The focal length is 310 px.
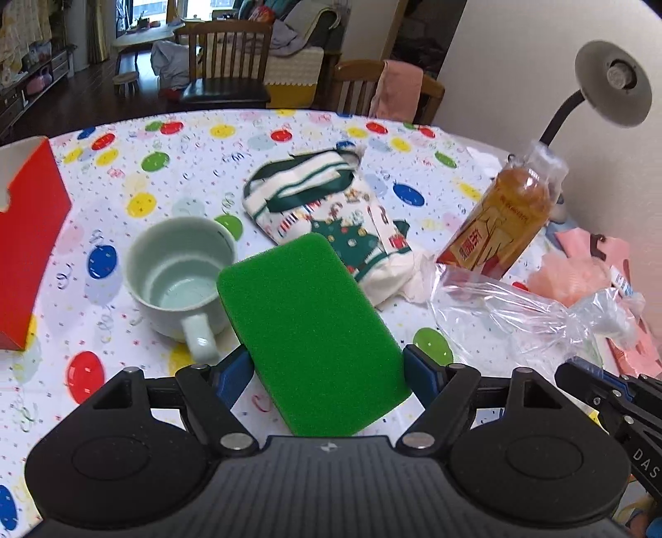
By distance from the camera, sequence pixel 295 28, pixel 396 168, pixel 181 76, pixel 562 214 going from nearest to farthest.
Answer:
pixel 396 168 → pixel 562 214 → pixel 295 28 → pixel 181 76

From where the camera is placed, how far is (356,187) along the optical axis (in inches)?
12.18

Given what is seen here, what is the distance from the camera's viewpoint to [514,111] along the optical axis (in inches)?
27.45

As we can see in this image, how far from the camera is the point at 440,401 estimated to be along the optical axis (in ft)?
0.25

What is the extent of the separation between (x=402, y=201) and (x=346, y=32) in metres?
1.78

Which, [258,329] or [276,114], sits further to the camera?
[276,114]

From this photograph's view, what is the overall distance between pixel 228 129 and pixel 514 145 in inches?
30.71

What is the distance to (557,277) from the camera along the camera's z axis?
0.28 m

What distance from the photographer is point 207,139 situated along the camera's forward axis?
41.8 cm

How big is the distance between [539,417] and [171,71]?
2592 millimetres

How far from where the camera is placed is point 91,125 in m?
1.66

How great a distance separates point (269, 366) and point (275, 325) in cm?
2.0

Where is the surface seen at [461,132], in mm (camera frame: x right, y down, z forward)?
(462, -505, 928)

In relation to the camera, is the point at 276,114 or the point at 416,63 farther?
the point at 416,63

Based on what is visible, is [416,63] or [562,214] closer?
[562,214]

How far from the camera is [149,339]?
23.0cm

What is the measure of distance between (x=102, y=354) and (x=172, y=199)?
0.20 meters

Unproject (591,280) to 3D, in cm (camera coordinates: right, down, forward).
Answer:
(31.6, 0.4, 27.5)

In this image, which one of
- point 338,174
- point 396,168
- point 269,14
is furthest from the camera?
point 269,14

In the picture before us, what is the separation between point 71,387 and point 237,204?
10.38 inches

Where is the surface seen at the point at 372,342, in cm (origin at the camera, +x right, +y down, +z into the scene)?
(2.1, 3.1, 14.5)

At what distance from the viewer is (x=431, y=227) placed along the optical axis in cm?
39.2

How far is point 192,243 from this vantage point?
23.6 cm
